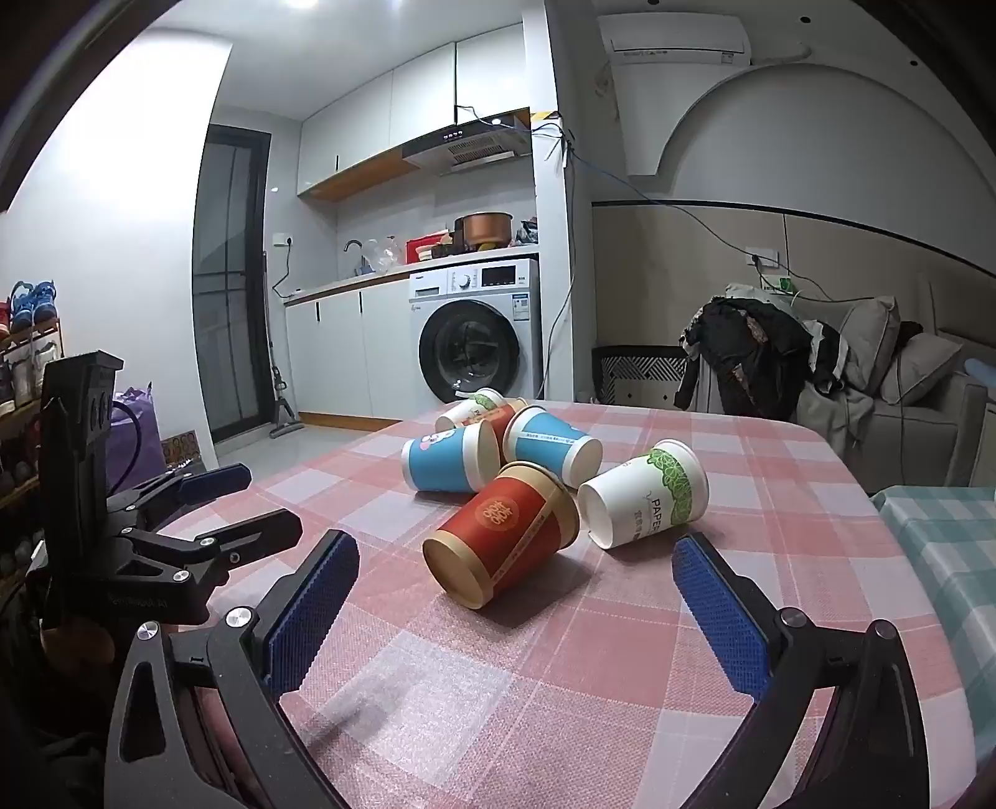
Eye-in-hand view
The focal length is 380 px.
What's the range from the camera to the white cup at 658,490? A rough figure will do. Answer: 26 cm, roughly.
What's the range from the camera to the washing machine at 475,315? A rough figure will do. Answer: 174 cm, roughly.
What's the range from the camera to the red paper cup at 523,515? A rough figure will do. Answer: 23 cm, roughly.
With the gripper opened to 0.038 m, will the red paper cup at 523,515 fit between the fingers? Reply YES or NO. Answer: NO.
